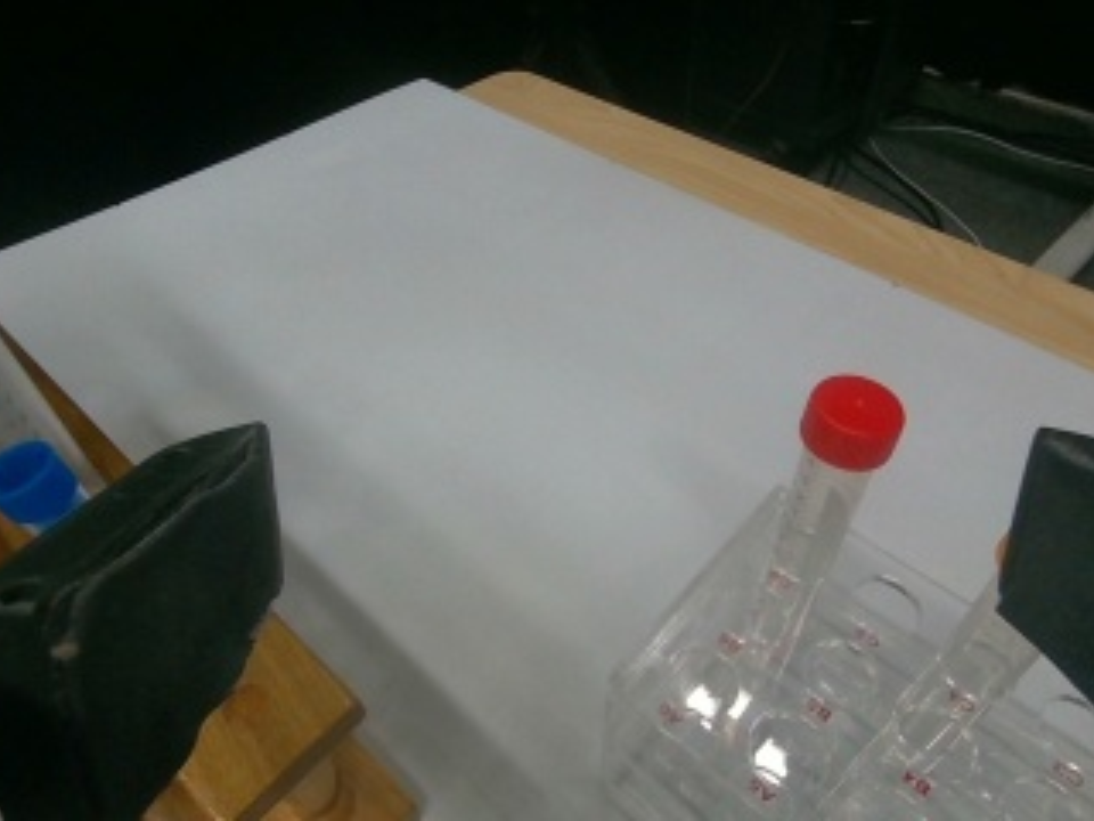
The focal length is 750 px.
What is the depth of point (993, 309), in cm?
41.3
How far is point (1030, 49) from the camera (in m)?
1.821
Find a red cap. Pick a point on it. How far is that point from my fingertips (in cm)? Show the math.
Where the fingertips would meet: pixel (621, 453), depth ≈ 11.2 cm
Red cap: pixel (852, 419), depth ≈ 16.1 cm
Forward = object depth - fingertip depth = 16.1 - 11.2 = 4.9 cm
Right of the fingertips ≈ 5.4 cm
Down from the fingertips ≈ -0.4 cm
Distance = sqrt(forward^2 + right^2 + down^2) = sqrt(4.9^2 + 5.4^2 + (-0.4)^2) = 7.3 cm
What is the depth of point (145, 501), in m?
0.066
